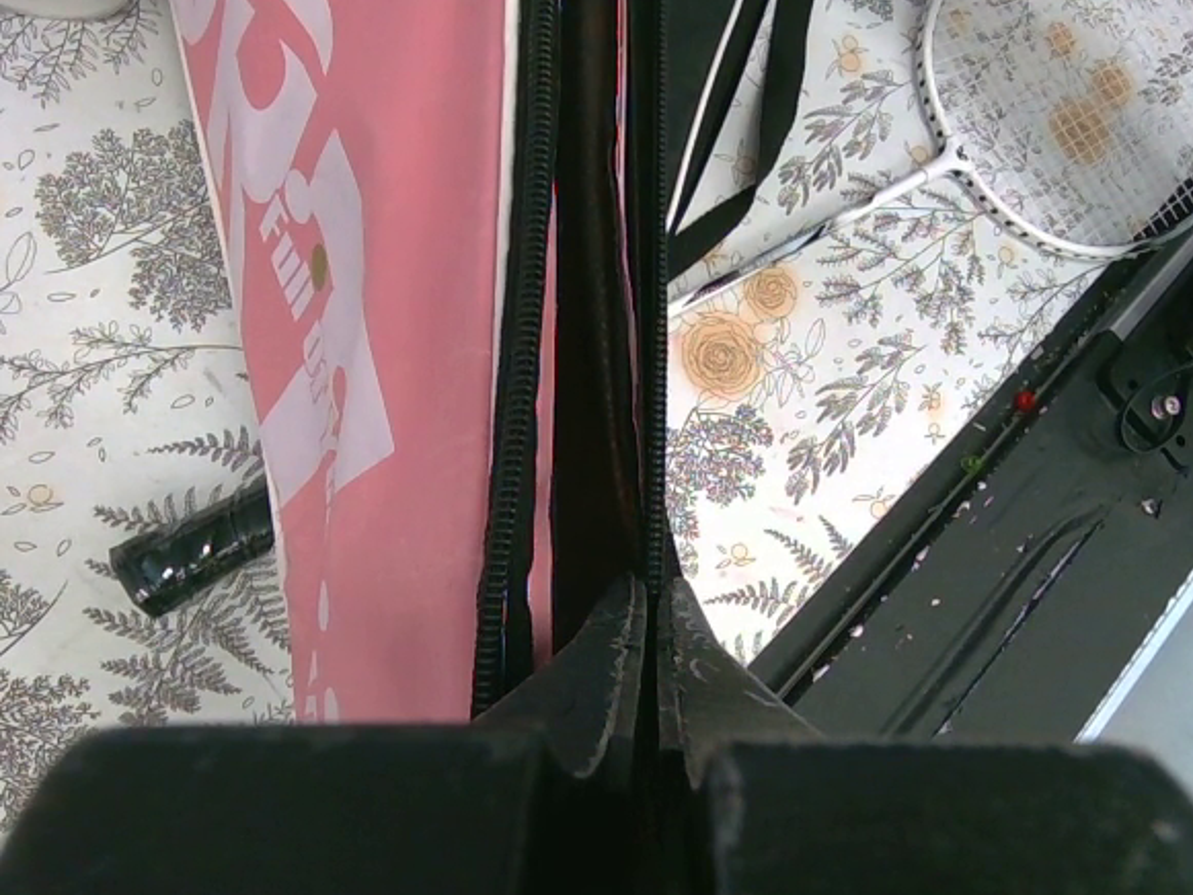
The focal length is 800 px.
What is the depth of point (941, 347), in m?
0.402
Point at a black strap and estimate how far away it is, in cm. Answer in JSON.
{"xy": [787, 52], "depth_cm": 40.0}
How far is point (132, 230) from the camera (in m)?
0.314
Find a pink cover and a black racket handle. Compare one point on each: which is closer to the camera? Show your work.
Pink cover: pixel (403, 317), depth ~ 15.0 cm
Black racket handle: pixel (167, 565), depth ~ 27.7 cm
Depths: 15.0 < 27.7
Answer: pink cover
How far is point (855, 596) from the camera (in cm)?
37.3
